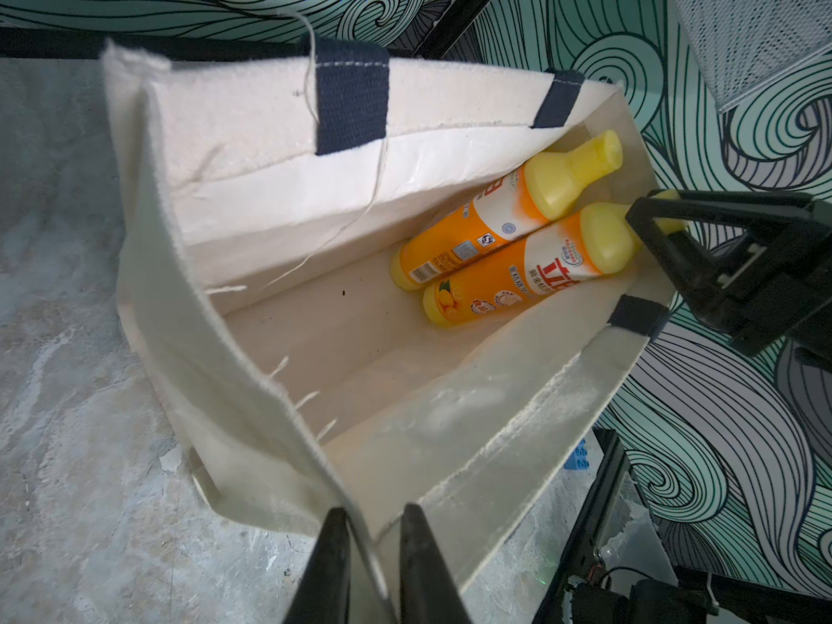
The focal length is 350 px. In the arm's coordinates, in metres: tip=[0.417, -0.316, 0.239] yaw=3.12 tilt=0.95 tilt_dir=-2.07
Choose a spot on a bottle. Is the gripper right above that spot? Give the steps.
Bottle: at (535, 193)
Spot straight below the gripper: (214, 472)
Offset right in the picture ≈ 0.174 m
Offset up in the picture ≈ 0.193 m
Picture right, in the arm's axes = (cos(yaw), sin(yaw)) = (cos(3.12), sin(3.12)) = (-1.000, 0.022)
Picture up, in the arm's axes = (-sin(yaw), cos(yaw)) = (-0.022, -1.000)
Move = offset right × picture right + offset up × picture up = 0.174 × (-1.000, 0.022) + 0.193 × (-0.022, -1.000) = (-0.178, -0.189) m
Target = tip + move = (0.417, -0.316) + (-0.178, -0.189) = (0.239, -0.505) m
Distance to move = √((-0.178)² + (-0.189)²) = 0.260 m
Lined up (within 0.02 m)? 0.260 ≥ 0.02, so no
